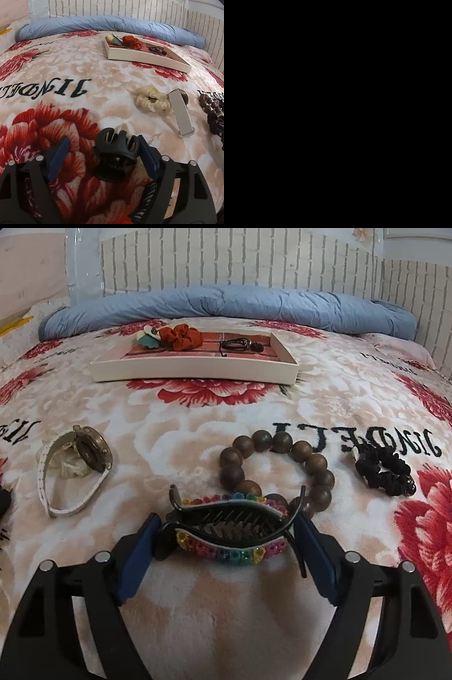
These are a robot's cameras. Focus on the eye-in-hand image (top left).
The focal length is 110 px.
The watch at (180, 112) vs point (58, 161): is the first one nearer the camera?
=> no
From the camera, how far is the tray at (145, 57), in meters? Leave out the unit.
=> 0.276
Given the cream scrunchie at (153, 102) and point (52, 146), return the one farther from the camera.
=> cream scrunchie at (153, 102)
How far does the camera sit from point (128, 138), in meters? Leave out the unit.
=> 0.130
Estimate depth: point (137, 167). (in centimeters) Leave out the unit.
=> 10.6
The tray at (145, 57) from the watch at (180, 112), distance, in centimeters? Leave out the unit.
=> 21.9
